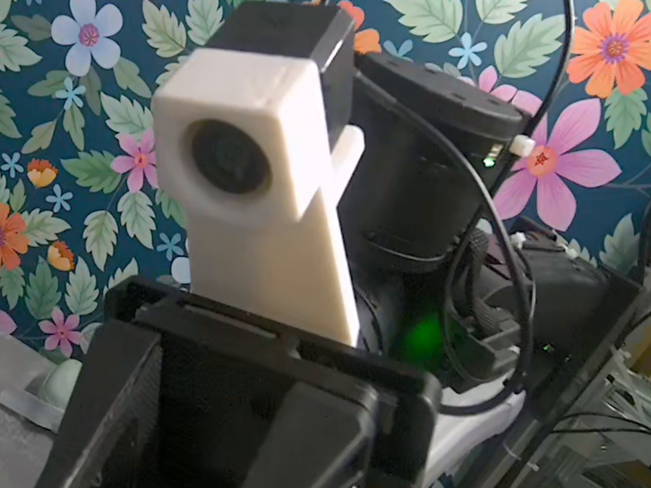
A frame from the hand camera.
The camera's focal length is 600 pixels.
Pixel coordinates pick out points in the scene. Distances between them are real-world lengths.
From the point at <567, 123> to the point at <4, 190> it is 63.8 cm.
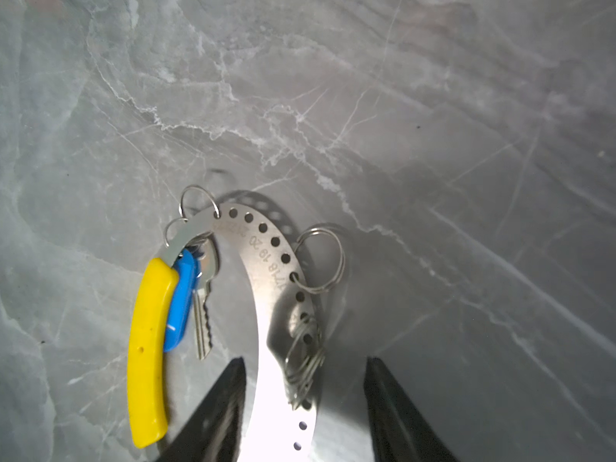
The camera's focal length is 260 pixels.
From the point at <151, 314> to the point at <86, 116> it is 13.2 cm.
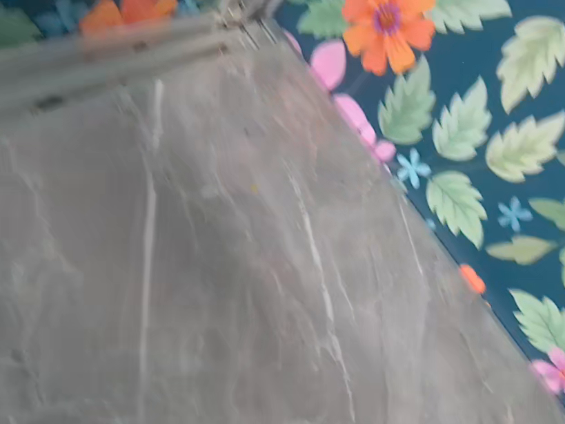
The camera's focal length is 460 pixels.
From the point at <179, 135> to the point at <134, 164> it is 4.2 cm.
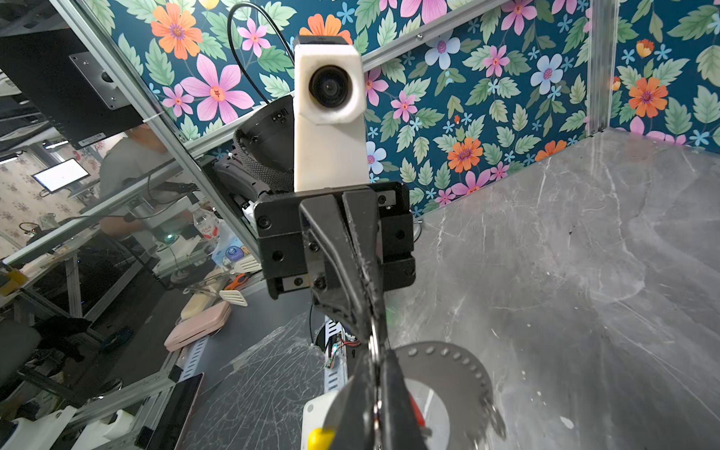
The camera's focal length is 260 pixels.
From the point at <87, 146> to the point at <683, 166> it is 127.1 cm.
